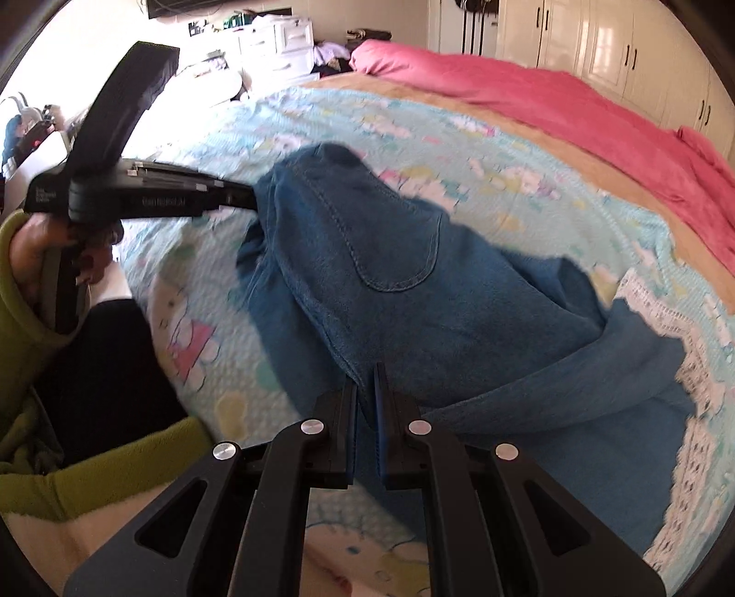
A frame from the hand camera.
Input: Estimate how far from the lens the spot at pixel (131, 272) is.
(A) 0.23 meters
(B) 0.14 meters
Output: A
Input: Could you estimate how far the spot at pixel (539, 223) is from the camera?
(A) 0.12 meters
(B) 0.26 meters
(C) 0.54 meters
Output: B
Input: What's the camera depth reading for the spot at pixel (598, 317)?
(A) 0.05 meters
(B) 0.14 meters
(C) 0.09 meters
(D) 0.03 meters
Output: B
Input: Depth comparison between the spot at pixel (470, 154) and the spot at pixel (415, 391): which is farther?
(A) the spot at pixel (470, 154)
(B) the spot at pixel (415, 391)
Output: A
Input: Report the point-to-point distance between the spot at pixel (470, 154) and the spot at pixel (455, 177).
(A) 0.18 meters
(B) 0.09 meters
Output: B
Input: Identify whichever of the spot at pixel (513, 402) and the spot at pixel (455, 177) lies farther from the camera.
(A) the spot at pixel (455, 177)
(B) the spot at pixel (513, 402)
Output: A
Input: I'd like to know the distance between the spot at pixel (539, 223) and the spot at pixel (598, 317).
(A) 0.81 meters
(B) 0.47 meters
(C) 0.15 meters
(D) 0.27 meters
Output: C
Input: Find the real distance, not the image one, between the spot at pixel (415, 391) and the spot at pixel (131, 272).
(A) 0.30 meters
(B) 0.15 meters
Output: A
